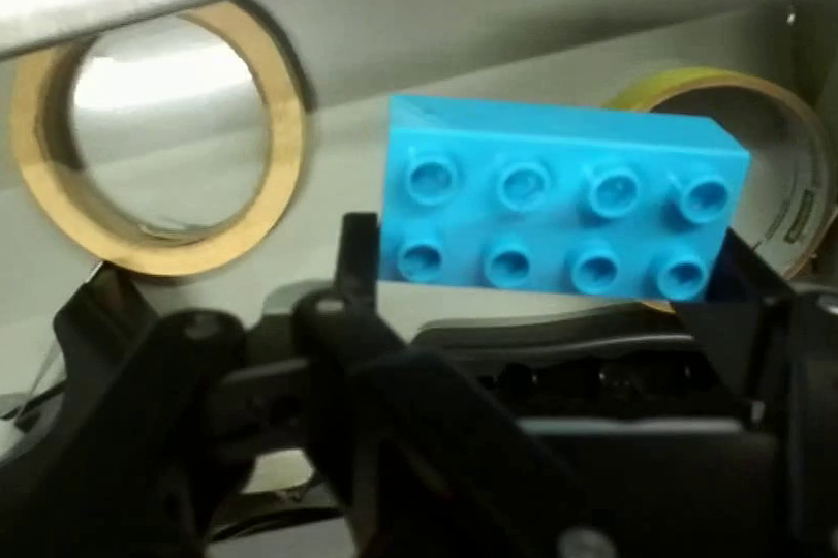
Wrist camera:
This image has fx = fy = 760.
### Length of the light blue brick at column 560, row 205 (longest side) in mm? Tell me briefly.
My estimate is 67 millimetres.

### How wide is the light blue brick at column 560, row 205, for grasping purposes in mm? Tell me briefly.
I'd say 37 millimetres.

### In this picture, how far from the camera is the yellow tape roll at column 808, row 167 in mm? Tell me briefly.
Close to 256 millimetres.

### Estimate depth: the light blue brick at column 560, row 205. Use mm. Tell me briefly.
Roughly 146 millimetres.

